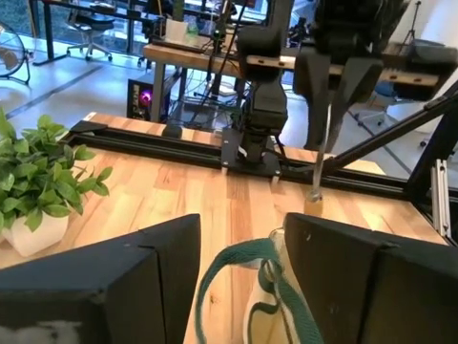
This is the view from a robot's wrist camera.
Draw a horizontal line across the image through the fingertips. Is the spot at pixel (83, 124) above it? Yes
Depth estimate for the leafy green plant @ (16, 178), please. Around 302 millimetres
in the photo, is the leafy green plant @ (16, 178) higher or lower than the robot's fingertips Higher
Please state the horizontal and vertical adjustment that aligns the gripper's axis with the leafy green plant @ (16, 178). 208 millimetres left / 50 millimetres down
